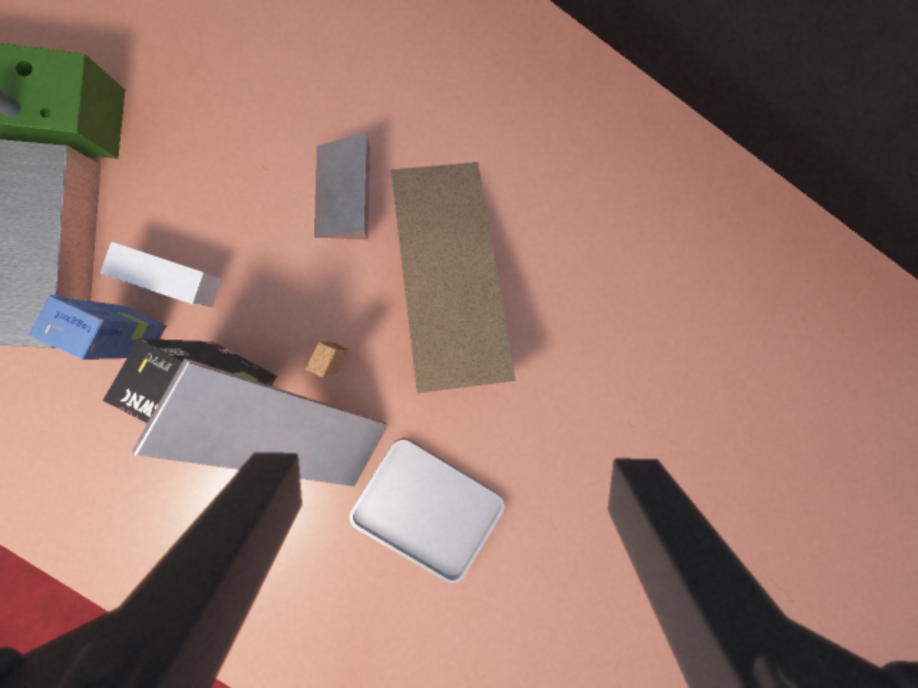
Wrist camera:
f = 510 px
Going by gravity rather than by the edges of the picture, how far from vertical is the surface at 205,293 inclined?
0 deg
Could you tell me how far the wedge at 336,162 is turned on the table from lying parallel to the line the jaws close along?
90 deg
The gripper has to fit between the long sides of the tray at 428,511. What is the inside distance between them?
7.7 cm
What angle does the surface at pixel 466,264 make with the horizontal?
16 deg
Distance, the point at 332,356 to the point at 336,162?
16.6 cm
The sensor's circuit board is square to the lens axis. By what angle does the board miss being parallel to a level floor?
5 deg
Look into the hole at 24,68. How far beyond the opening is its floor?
1.2 cm
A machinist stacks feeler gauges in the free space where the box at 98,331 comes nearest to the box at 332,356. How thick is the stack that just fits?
12.8 cm
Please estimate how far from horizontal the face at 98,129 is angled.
90 deg
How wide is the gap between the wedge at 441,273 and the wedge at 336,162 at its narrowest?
1.7 cm
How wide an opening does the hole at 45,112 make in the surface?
0.7 cm
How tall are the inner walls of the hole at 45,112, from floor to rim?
0.5 cm
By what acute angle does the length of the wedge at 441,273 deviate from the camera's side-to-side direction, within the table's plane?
83 deg
